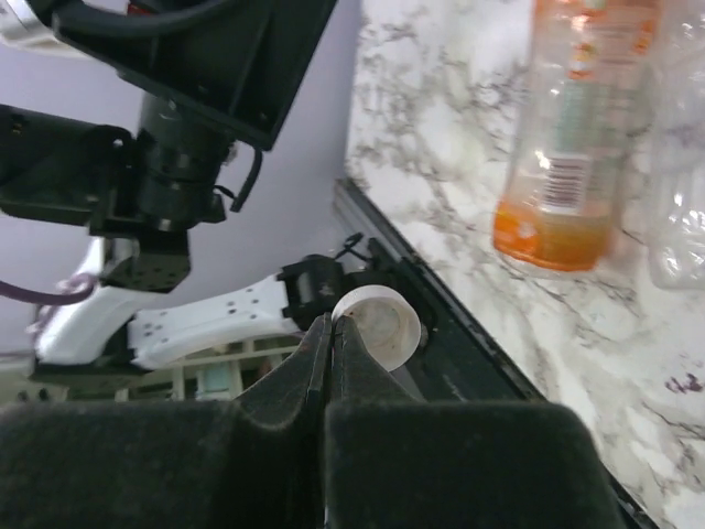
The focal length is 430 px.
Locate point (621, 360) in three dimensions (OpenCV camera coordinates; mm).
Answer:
(171, 60, 275)

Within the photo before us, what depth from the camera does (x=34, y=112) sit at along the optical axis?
25.0 cm

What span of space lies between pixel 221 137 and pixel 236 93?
0.239ft

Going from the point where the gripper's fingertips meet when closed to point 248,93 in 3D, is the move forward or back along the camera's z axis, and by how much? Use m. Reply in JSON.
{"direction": "forward", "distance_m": 0.050}

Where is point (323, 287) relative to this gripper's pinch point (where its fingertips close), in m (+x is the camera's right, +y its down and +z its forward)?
(-0.032, 0.003, 0.357)

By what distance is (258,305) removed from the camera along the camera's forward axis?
19.93 inches

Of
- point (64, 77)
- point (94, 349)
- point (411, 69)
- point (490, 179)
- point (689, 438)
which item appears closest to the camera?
point (689, 438)

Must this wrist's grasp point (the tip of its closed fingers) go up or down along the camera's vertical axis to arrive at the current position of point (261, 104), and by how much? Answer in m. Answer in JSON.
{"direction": "up", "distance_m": 0.096}

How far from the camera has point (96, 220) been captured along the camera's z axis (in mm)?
285

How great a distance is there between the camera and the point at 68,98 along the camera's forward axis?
58.7cm

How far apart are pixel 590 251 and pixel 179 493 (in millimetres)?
261

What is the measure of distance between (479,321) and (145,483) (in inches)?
16.08

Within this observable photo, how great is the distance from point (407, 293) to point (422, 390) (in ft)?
0.397

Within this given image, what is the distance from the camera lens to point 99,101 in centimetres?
60.2

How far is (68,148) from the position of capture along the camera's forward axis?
0.826 feet

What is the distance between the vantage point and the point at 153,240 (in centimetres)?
31.7

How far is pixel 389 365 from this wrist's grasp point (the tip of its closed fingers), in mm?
22

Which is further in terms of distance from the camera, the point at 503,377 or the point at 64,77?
the point at 64,77

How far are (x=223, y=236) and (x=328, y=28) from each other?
38.6cm

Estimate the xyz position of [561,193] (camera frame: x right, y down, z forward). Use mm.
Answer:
(114, -41, 239)

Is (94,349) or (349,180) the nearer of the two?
(94,349)

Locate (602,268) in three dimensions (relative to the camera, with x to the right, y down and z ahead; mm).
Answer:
(163, 0, 283)

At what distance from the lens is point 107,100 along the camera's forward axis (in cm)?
60.6

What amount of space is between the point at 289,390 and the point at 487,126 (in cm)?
35.8

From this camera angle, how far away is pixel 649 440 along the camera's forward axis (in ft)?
0.859

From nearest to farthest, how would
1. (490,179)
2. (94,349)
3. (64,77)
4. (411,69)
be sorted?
(490,179)
(94,349)
(411,69)
(64,77)

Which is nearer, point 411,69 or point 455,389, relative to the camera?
point 455,389
